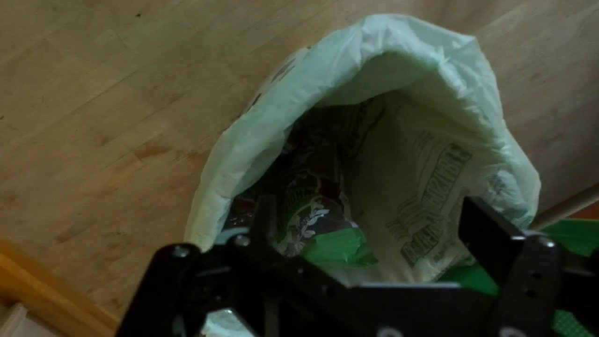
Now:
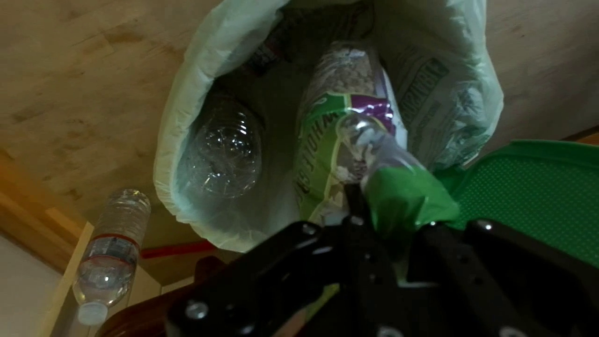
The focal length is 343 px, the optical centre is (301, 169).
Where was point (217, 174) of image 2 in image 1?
hidden
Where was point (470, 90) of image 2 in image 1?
[499, 173]
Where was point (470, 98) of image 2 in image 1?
[502, 182]
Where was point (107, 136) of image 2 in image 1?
[143, 243]
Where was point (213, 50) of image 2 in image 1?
[227, 173]
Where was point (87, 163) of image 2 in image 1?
[126, 271]
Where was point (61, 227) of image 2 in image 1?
[110, 318]
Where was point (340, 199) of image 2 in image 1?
moved
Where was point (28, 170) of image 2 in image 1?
[72, 285]
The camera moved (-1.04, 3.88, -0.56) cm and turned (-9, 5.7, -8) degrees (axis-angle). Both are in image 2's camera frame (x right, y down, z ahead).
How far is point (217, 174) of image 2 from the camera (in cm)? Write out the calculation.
In image 1: hidden, so can't triangulate
Depth ≈ 28.8 cm
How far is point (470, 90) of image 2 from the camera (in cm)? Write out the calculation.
In image 1: (499, 173)
Lens distortion: small
Corrected for the turn = (499, 173) rotated by (9, -5.7, 8) degrees = (458, 144)
Parallax in y = 144 − 90 = 54 px
Pixels from centre = 144 − 169 = -25 px
Depth = (focal length × move down − pixels from centre × move ahead) / parallax = (343 × 3.88 − (-25) × (-0.56)) / 54 = (1330.84 − 14) / 54 = 1316.84 / 54 = 24.4 cm
